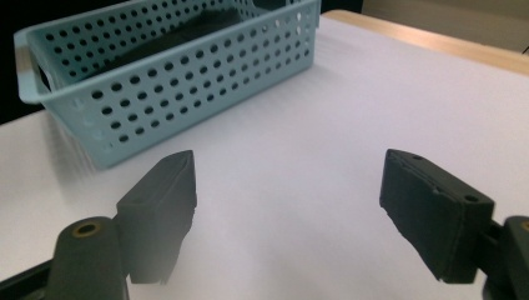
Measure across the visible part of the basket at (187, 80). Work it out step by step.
Actual size ≈ 26.7 cm
Edge pixels: (42, 104), (314, 34)
Size in pixels = sqrt((314 - 42)^2 + (104 - 34)^2) = 281 px
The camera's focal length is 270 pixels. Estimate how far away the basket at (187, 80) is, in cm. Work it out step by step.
Distance = focal length * actual size / size in pixels = 270 * 26.7 / 281 = 25.7 cm
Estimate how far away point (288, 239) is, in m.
0.185
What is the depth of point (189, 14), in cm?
40.9
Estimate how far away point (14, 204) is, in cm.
23.2
